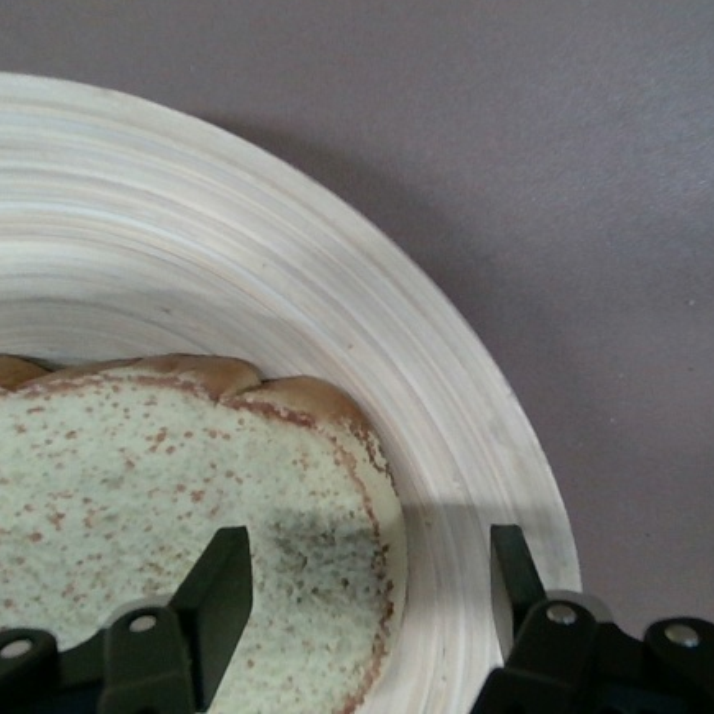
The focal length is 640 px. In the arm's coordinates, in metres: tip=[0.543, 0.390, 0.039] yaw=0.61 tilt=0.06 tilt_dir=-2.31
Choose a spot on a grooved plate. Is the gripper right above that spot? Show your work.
Grooved plate: pixel (294, 289)
Going straight down, the gripper lands at: (369, 553)
Gap right in the image ≈ -0.016 m
Gap up in the image ≈ 0.068 m
Image right, in the arm's axes = (cos(yaw), sin(yaw)) = (cos(0.61), sin(0.61)) = (0.820, 0.573)
Image up, in the arm's axes = (-sin(yaw), cos(yaw)) = (-0.573, 0.820)
Move = gap right × image right + gap up × image up = -0.016 × (0.820, 0.573) + 0.068 × (-0.573, 0.820) = (-0.052, 0.047) m
Target = tip + move = (0.543, 0.390) + (-0.052, 0.047) = (0.491, 0.437) m
Distance to move = √((-0.052)² + 0.047²) = 0.070 m
Lined up (within 0.02 m)? 0.070 ≥ 0.02, so no
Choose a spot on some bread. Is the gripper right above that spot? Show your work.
Bread: pixel (97, 501)
Going straight down, the gripper lands at: (369, 553)
Gap right in the image ≈ -0.069 m
Gap up in the image ≈ 0.014 m
Image right, in the arm's axes = (cos(yaw), sin(yaw)) = (cos(0.61), sin(0.61)) = (0.820, 0.573)
Image up, in the arm's axes = (-sin(yaw), cos(yaw)) = (-0.573, 0.820)
Move = gap right × image right + gap up × image up = -0.069 × (0.820, 0.573) + 0.014 × (-0.573, 0.820) = (-0.065, -0.028) m
Target = tip + move = (0.543, 0.390) + (-0.065, -0.028) = (0.478, 0.362) m
Distance to move = √((-0.065)² + (-0.028)²) = 0.071 m
Lined up (within 0.02 m)? 0.071 ≥ 0.02, so no
